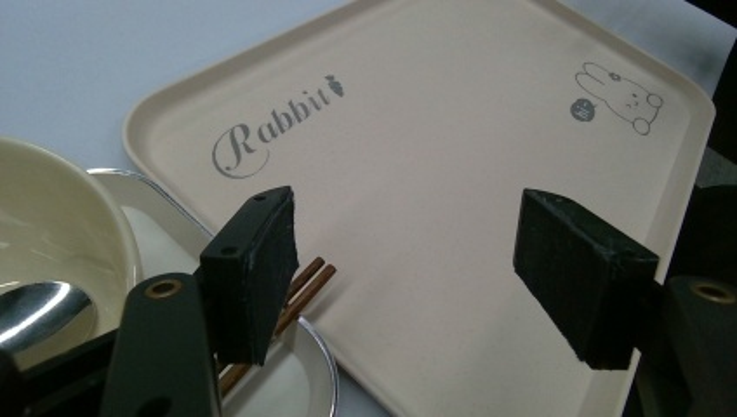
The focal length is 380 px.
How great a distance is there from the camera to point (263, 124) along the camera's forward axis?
21.5 cm

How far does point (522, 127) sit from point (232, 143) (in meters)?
0.193

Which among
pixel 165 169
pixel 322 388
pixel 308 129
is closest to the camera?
pixel 322 388

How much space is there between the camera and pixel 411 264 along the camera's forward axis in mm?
187

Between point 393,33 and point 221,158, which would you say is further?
point 393,33

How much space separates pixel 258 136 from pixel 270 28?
0.349 feet

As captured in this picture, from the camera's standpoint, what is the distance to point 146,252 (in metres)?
0.165

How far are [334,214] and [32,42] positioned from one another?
0.206 metres

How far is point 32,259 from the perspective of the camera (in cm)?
13.4

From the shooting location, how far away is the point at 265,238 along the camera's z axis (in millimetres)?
79

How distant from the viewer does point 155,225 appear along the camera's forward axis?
6.75 inches

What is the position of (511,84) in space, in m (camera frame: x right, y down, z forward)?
(0.110, -0.096, 0.289)

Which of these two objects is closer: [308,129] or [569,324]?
[569,324]

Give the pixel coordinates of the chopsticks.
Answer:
[299, 287]

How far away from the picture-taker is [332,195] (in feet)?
0.653

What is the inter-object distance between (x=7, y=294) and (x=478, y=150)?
0.772 feet

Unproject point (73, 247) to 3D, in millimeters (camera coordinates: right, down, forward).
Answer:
(-104, 14, 132)

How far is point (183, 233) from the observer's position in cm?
16.7
